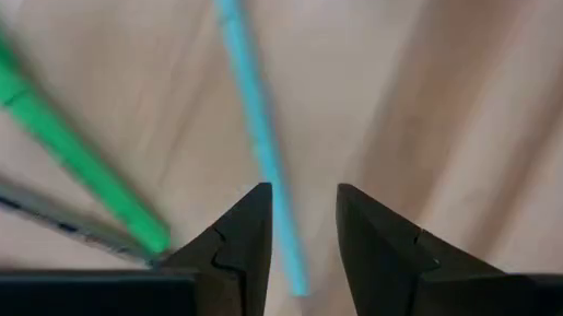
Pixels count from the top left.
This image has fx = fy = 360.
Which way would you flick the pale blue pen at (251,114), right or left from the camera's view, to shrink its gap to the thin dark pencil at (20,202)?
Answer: left
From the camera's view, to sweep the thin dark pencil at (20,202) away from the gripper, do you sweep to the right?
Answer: no
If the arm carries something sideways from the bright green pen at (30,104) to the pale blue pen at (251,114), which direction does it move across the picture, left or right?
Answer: right
